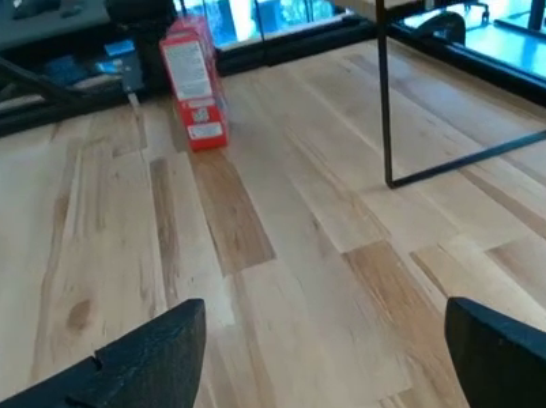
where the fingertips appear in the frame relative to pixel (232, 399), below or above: above
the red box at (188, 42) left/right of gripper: left
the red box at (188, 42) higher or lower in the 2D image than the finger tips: higher
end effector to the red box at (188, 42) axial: 0.37 m
